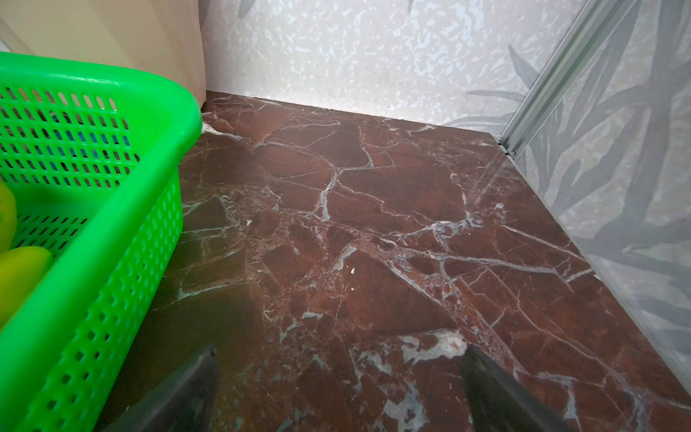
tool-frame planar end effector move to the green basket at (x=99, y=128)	left 17.6 cm, then up 6.3 cm
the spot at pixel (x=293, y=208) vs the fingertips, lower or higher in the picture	higher
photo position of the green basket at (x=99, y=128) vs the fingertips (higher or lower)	higher
